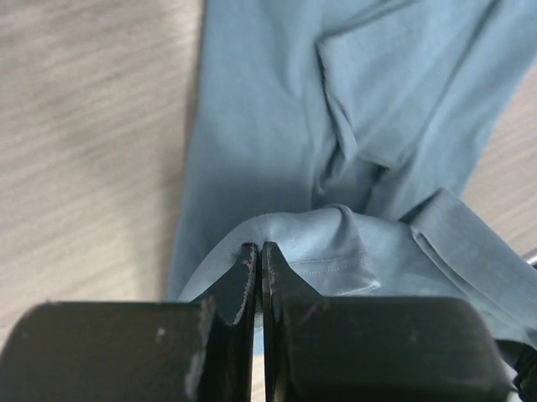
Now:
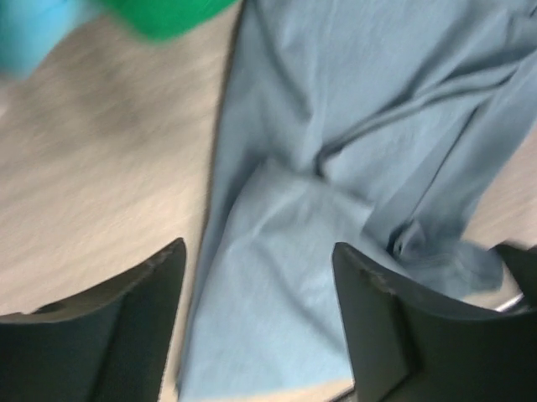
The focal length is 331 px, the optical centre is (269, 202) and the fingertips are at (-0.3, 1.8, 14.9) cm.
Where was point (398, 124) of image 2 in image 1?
[402, 12]
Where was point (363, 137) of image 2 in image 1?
[365, 26]
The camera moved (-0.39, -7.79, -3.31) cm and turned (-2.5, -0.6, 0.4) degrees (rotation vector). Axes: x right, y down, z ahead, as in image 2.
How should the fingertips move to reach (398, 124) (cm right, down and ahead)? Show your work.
Same point in image 1: (402, 12)
Lens distortion: small
Without the rotation = (402, 12) rotated by (2.5, 0.6, -0.4) degrees = (408, -10)
Disparity in y = -10 - 124 = -134 px
Pixels from centre = -10 - 202 = -212 px
Depth = (focal length * move down - pixels from centre * move ahead) / disparity = (331 * (-7.79) - (-212) * (-3.31)) / (-134) = (-2578.49 - 701.72) / (-134) = -3280.21 / (-134) = 24.5 cm
Right of the camera = (x - centre x) * depth / focal length = (398 - 269) * 24.5 / 331 = 9.5 cm
Down from the camera = (y - centre y) * depth / focal length = (124 - 202) * 24.5 / 331 = -5.8 cm
From the fingertips = (right, down, depth) - fingertips = (9.5, -5.8, 24.5) - (-0.3, 1.8, 14.9) = (9.8, -7.6, 9.6) cm
Would closing now pinch that exact spot? no
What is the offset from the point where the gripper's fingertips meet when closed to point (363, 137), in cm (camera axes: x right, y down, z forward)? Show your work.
Same point in image 1: (365, 26)
Lens distortion: small
Without the rotation = (365, 26) rotated by (2.5, 0.6, -0.4) degrees = (370, 6)
Disparity in y = 6 - 137 = -131 px
Pixels from centre = 6 - 202 = -196 px
Depth = (focal length * move down - pixels from centre * move ahead) / disparity = (331 * (-7.79) - (-196) * (-3.31)) / (-131) = (-2578.49 - 648.76) / (-131) = -3227.25 / (-131) = 24.6 cm
Right of the camera = (x - centre x) * depth / focal length = (363 - 269) * 24.6 / 331 = 7.0 cm
Down from the camera = (y - centre y) * depth / focal length = (137 - 202) * 24.6 / 331 = -4.8 cm
From the fingertips = (right, down, depth) - fingertips = (7.0, -4.8, 24.6) - (-0.3, 1.8, 14.9) = (7.3, -6.6, 9.7) cm
Would closing now pinch that exact spot? no
